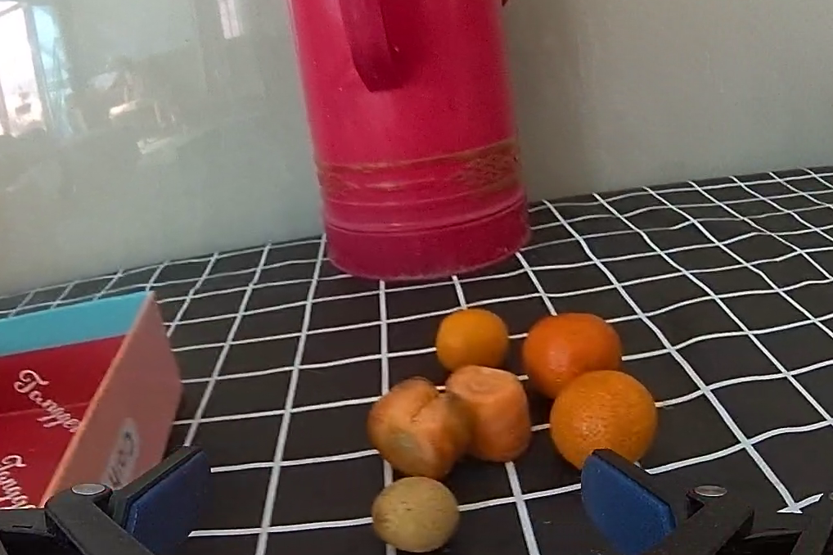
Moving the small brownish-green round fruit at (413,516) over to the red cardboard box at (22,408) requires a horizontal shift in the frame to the left.
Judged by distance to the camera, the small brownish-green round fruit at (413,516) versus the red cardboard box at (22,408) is closer.
